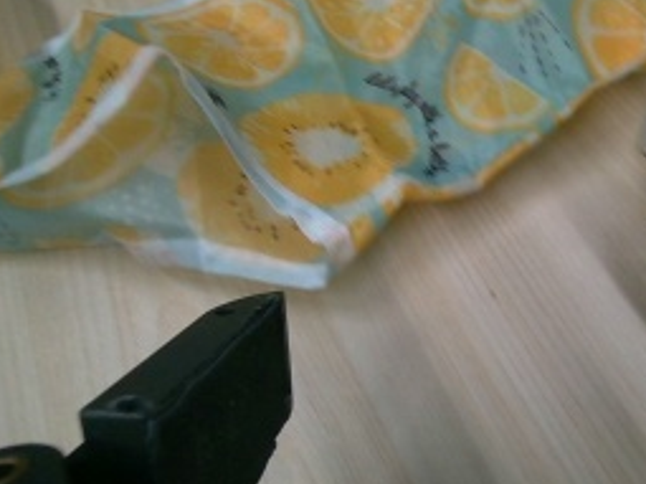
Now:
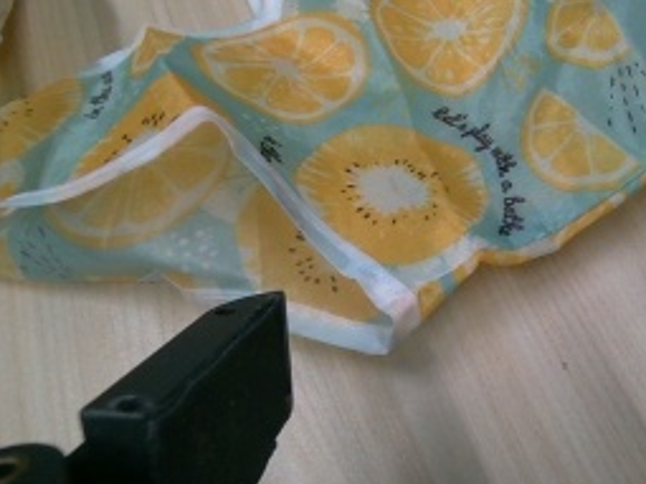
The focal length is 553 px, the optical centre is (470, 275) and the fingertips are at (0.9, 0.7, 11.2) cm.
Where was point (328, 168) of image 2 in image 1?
[268, 125]
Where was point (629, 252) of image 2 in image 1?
[549, 189]
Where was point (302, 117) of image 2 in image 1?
[241, 84]
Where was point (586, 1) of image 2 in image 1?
out of view
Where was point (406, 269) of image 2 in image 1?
[339, 208]
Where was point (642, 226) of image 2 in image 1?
[560, 165]
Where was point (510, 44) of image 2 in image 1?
[432, 7]
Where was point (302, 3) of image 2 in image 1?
out of view
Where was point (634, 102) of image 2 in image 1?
[542, 48]
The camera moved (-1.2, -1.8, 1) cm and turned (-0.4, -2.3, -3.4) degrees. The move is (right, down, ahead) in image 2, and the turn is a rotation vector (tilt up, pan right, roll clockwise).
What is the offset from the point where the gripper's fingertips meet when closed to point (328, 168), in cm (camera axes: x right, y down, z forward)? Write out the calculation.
In image 1: (268, 125)
Lens distortion: small
Corrected for the turn = (268, 125) rotated by (0.4, 2.3, 3.4) degrees = (302, 112)
Shift in y = 112 - 168 = -56 px
Pixels from centre = 112 - 275 = -163 px
Depth = (focal length * move down - pixels from centre * move ahead) / shift = (553 * (-1.8) - (-163) * 1) / (-56) = (-995.4 - (-163)) / (-56) = -832.4 / (-56) = 14.9 cm
Right of the camera = (x - centre x) * depth / focal length = (328 - 470) * 14.9 / 553 = -3.8 cm
Down from the camera = (y - centre y) * depth / focal length = (168 - 275) * 14.9 / 553 = -2.9 cm
From the fingertips = (right, down, depth) - fingertips = (-3.8, -2.9, 14.9) - (0.9, 0.7, 11.2) = (-4.7, -3.6, 3.7) cm
Between the fingers? no
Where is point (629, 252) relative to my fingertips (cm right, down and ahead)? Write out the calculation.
In image 1: (549, 189)
Lens distortion: small
Corrected for the turn = (549, 189) rotated by (0.4, 2.3, 3.4) degrees = (577, 190)
Shift in y = 190 - 252 = -62 px
Pixels from centre = 190 - 275 = -85 px
Depth = (focal length * move down - pixels from centre * move ahead) / shift = (553 * (-1.8) - (-85) * 1) / (-62) = (-995.4 - (-85)) / (-62) = -910.4 / (-62) = 14.7 cm
Right of the camera = (x - centre x) * depth / focal length = (629 - 470) * 14.7 / 553 = 4.2 cm
Down from the camera = (y - centre y) * depth / focal length = (252 - 275) * 14.7 / 553 = -0.6 cm
From the fingertips = (right, down, depth) - fingertips = (4.2, -0.6, 14.7) - (0.9, 0.7, 11.2) = (3.3, -1.3, 3.5) cm
Between the fingers? no
